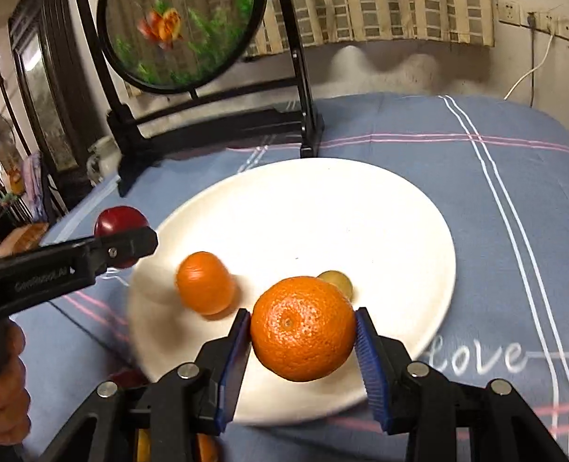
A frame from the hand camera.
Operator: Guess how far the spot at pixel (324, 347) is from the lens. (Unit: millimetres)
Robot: 99
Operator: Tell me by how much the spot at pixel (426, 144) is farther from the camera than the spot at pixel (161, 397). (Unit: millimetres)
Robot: 251
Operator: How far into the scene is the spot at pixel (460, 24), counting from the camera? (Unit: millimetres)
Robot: 556
